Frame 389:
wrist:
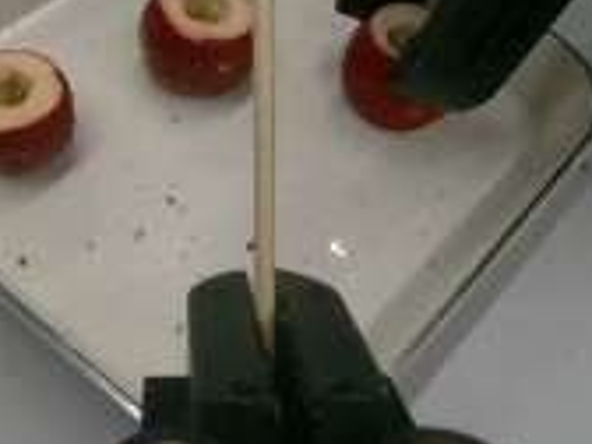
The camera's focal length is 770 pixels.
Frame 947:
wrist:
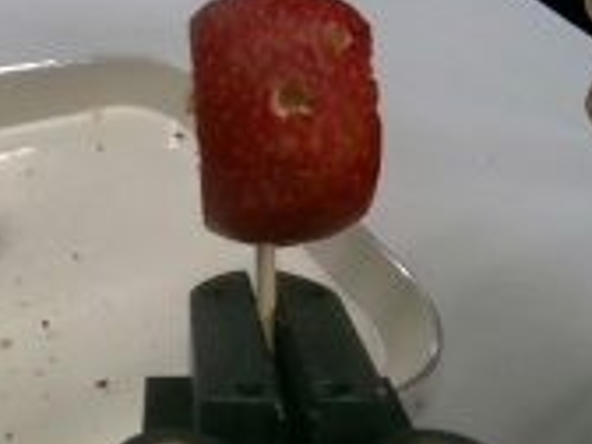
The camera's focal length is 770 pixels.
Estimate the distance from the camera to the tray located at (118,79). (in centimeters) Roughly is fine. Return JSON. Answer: {"result_cm": 27}
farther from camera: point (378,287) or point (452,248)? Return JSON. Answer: {"result": "point (452,248)"}
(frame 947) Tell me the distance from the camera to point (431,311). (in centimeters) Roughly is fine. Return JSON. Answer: {"result_cm": 23}
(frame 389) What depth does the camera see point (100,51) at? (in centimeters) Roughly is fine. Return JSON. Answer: {"result_cm": 21}
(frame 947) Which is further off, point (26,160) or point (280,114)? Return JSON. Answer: {"result": "point (26,160)"}
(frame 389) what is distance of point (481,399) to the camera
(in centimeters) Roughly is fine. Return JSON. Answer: {"result_cm": 17}
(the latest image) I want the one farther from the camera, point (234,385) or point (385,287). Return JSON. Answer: {"result": "point (385,287)"}
